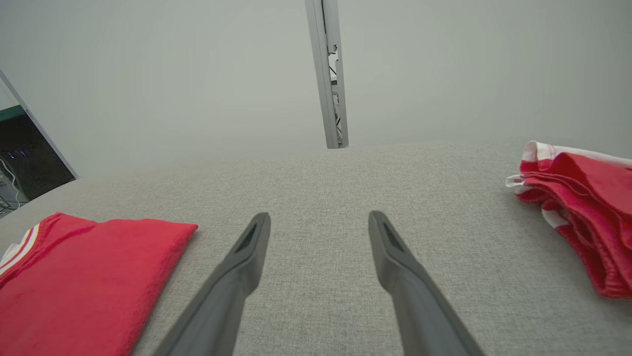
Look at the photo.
<question>Looking at this photo, what's the depth of the folded garment at (84, 277)?</question>
<answer>The folded garment at (84, 277) appears at a camera distance of 209 millimeters.</answer>
<question>how far is it the point at (216, 198) to the folded garment at (84, 277)</question>
<answer>A straight line from the point at (216, 198) to the folded garment at (84, 277) would be 160 millimeters long.</answer>
<question>In this image, is the point at (139, 200) over 200 millimeters away from the camera? Return a boolean.</question>
<answer>true</answer>
